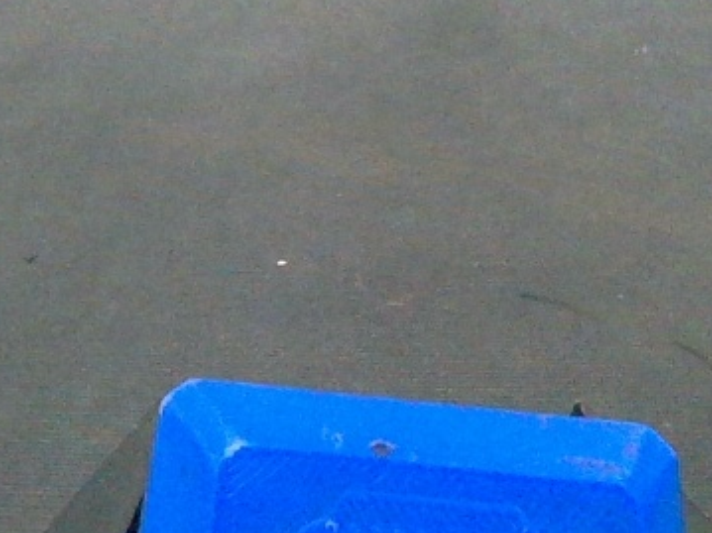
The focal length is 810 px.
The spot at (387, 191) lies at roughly 454 mm from the camera.
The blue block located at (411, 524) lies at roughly 68 mm from the camera.
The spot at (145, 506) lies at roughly 70 mm from the camera.
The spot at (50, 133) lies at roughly 536 mm from the camera.
